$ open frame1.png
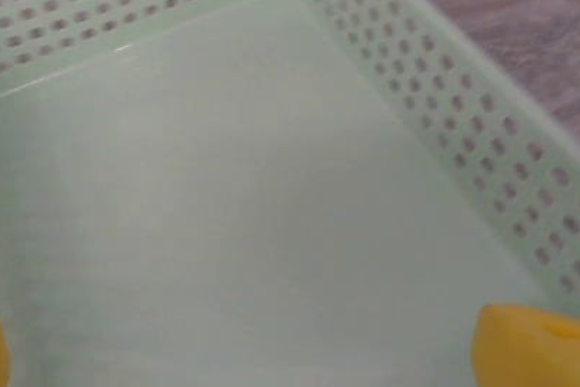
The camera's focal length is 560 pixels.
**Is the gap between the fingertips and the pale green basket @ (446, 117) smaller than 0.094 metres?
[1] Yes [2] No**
2

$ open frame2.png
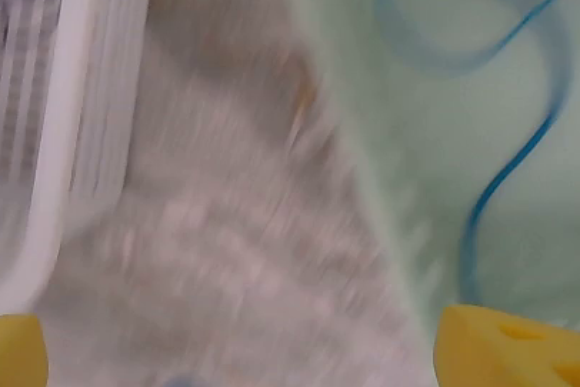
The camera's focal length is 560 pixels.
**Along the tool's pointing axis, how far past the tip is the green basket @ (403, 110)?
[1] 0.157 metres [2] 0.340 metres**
1

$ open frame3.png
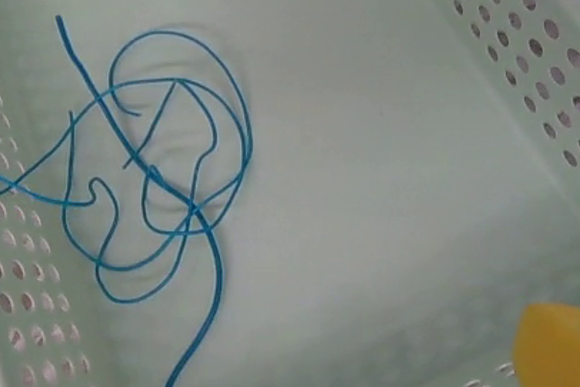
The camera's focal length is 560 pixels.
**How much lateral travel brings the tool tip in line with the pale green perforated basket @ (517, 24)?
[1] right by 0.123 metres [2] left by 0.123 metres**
1

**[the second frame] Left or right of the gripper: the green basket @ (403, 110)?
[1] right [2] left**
1

